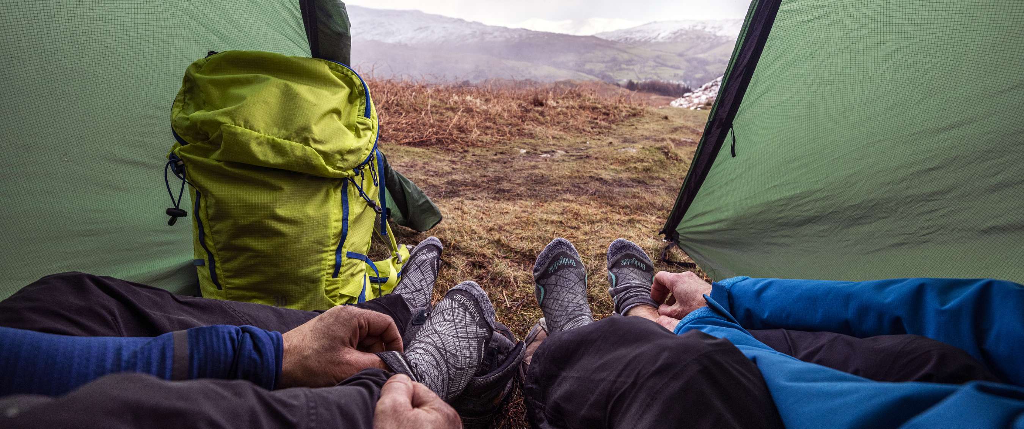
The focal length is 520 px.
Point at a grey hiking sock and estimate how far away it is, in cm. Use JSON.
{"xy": [452, 341], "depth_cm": 89.4}
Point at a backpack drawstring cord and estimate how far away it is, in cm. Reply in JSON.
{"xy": [181, 191], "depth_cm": 91.7}
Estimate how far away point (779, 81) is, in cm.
114.1
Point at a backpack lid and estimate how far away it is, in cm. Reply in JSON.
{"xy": [275, 113], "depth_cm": 94.5}
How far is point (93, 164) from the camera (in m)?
0.987
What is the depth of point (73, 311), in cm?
66.5
